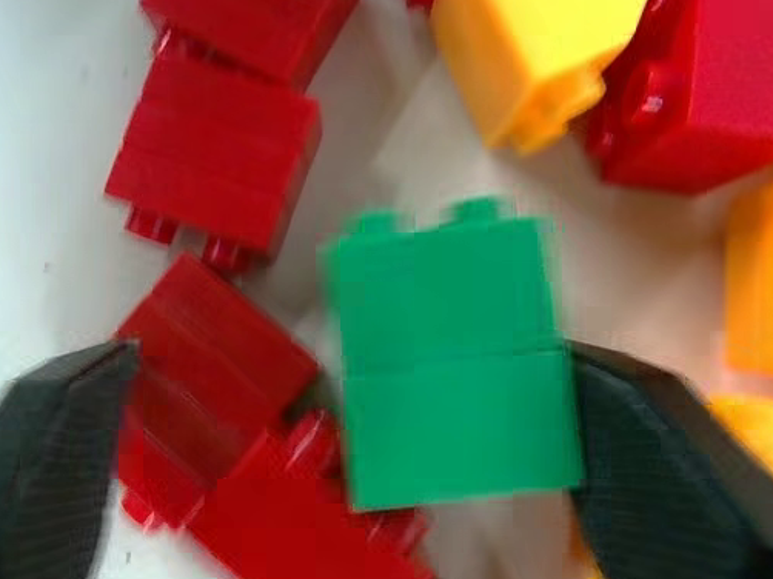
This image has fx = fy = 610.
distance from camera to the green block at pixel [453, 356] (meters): 0.086
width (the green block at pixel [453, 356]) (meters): 0.031
